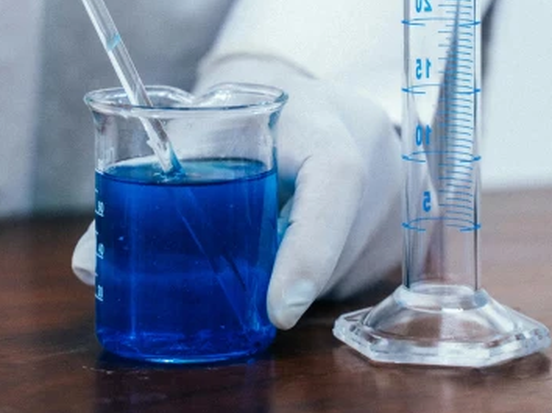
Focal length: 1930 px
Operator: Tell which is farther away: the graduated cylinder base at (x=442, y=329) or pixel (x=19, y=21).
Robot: Pixel (x=19, y=21).
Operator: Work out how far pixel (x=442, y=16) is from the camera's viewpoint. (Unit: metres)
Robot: 0.536 m.
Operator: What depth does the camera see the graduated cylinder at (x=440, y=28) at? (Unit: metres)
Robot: 0.537 m.
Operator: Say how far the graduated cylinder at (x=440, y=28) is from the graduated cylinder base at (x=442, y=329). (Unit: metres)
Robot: 0.082 m.
